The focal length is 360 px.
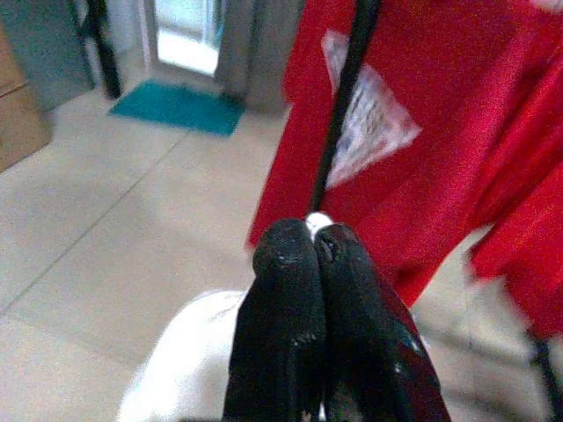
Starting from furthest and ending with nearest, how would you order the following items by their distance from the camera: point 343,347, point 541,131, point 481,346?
1. point 481,346
2. point 541,131
3. point 343,347

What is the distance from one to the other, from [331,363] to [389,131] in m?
0.453

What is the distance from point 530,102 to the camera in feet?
1.159

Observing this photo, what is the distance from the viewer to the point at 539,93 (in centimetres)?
34.7

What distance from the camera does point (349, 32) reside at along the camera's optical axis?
1.498 feet

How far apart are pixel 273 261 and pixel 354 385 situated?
0.027 meters

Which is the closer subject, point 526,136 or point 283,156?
point 526,136

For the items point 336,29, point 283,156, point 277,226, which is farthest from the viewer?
point 283,156

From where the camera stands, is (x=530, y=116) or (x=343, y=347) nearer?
(x=343, y=347)

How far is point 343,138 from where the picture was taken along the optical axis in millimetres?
547

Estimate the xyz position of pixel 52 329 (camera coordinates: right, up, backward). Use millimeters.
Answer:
(-529, -269, -807)

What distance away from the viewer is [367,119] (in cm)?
50.3

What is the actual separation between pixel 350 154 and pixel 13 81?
106.8 centimetres

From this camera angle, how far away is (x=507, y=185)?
0.380 m

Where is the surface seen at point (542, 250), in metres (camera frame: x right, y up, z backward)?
(0.265, -0.040, -0.363)

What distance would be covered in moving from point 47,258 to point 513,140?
3.396 ft

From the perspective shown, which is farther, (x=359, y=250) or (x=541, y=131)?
(x=541, y=131)

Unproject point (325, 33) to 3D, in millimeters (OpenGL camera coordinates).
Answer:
(59, 254, -506)

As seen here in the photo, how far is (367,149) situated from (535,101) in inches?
8.36

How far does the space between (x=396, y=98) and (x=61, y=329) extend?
0.852 m

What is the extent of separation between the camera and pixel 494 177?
0.391m

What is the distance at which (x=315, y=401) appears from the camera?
60 mm

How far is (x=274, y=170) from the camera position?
69.8cm
